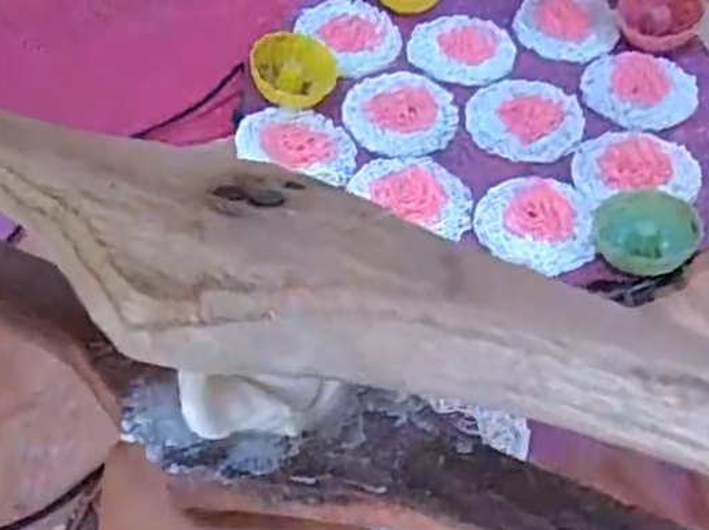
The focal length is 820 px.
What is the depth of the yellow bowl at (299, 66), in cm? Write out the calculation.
Endpoints: (249, 70), (339, 71)
Real size ≈ 6.3 cm
Apparent size = √((339 − 249)² + (71 − 70)²) = 90 px
Distance = focal length × real size ÷ apparent size = 820 × 6.3 ÷ 90 = 57.4 cm
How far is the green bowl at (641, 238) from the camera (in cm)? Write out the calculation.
Endpoints: (593, 232), (703, 232)
Real size ≈ 6.7 cm
Apparent size = 703 − 593 = 110 px
Distance = focal length × real size ÷ apparent size = 820 × 6.7 ÷ 110 = 49.9 cm
